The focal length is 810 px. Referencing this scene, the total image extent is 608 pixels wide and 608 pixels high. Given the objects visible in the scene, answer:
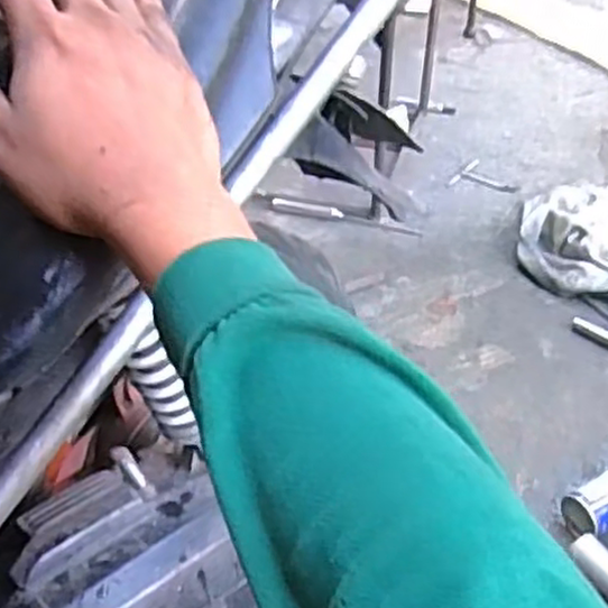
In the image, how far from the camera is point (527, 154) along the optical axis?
1.766 m

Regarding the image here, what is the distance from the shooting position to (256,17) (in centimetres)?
47.4

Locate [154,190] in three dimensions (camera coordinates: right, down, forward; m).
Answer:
(-0.061, -0.045, 0.339)

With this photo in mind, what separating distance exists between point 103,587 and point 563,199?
1.235 meters

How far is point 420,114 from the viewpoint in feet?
6.124

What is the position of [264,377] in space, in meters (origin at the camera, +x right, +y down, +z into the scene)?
(-0.014, 0.026, 0.280)

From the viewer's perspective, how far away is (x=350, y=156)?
72.5cm

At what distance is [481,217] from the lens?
1.588 meters

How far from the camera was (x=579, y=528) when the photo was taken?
1.015 m

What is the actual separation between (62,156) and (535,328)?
110.9 centimetres

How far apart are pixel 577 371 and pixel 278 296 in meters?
1.066

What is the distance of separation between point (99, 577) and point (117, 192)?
14.03 inches

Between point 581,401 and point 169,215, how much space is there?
40.44 inches

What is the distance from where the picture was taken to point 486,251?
150.5cm

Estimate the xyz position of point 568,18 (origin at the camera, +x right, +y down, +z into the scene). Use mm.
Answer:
(776, -822, 2459)

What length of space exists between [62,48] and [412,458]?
0.229 m

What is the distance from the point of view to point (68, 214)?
34.9 centimetres

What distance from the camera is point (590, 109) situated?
192.5 centimetres

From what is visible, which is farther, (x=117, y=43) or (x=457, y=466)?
(x=117, y=43)
